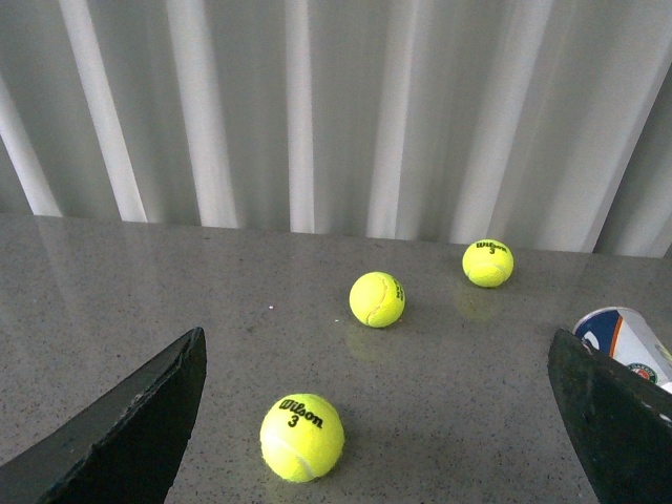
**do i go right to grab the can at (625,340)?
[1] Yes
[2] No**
[1]

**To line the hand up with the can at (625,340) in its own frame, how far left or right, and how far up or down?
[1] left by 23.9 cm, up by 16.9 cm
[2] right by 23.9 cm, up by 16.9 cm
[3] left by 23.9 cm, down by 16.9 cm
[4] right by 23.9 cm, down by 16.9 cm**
[4]

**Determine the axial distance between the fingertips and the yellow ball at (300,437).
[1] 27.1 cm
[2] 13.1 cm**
[2]

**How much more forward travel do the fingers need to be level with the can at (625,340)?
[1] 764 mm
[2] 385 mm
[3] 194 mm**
[3]

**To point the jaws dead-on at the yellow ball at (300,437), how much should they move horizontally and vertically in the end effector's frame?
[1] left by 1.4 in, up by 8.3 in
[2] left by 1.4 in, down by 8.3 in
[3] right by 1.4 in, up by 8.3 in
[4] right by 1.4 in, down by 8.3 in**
[2]

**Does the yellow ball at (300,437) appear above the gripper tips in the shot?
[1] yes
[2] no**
[2]

